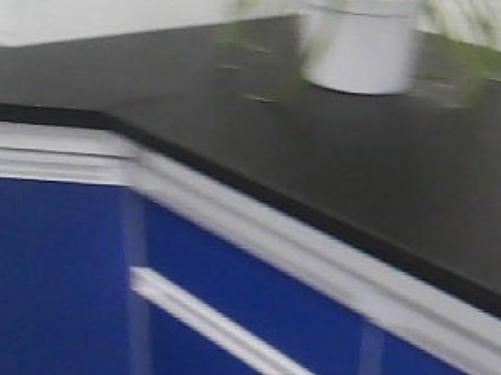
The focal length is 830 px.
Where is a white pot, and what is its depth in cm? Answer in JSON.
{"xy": [360, 39], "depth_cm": 110.3}
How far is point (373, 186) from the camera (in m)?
0.819
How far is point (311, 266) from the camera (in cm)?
81.9
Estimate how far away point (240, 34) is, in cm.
132.3
